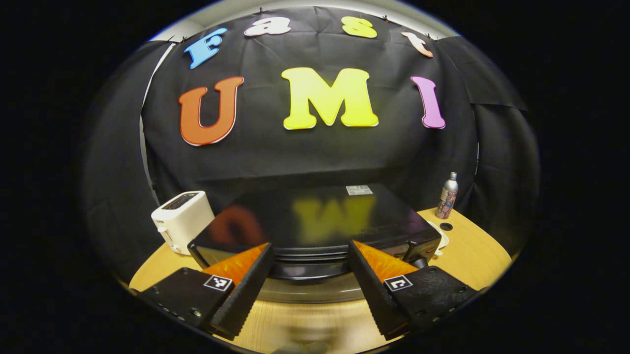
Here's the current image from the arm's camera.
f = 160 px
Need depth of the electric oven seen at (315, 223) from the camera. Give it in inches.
7.5 inches
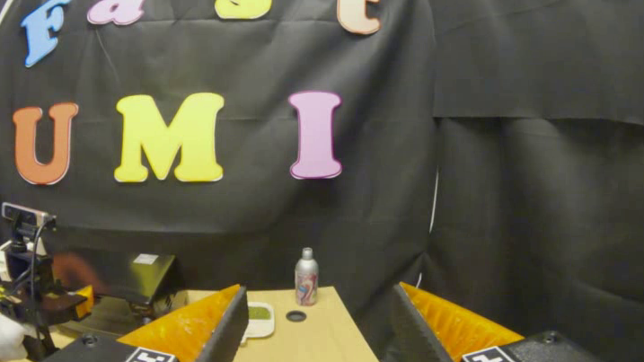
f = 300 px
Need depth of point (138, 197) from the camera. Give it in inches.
29.7 inches
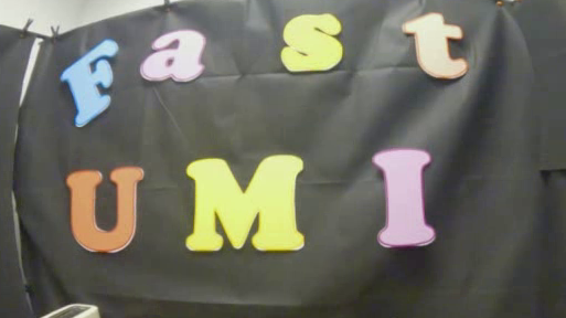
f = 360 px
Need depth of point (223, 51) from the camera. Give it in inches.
45.4 inches
